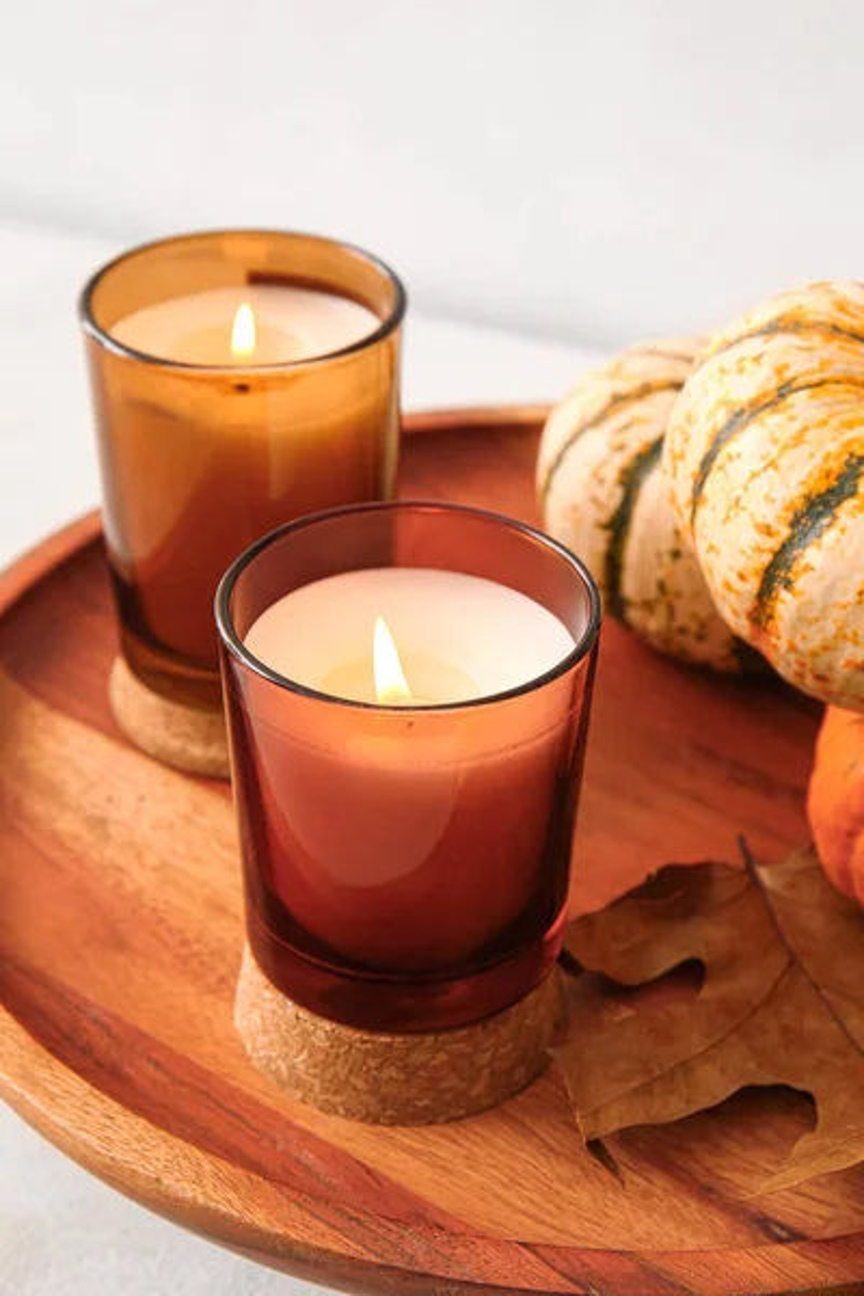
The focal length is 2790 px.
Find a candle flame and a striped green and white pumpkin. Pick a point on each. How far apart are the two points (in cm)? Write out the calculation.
Candle flame: pixel (387, 668), depth ≈ 55.1 cm
Striped green and white pumpkin: pixel (629, 500), depth ≈ 69.3 cm
Gap across the image ≈ 7.1 cm
Depth gap = 69.3 − 55.1 = 14.2 cm
Straight-line distance = √(gap across the image² + depth gap²) = √(7.1² + 14.2²) = 15.9 cm
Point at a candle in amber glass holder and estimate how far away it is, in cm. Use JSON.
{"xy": [407, 793], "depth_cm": 52.2}
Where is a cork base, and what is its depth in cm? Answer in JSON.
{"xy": [394, 1059], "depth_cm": 55.9}
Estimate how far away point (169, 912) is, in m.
0.617
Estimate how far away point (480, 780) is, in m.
0.524
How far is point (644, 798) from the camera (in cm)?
65.7
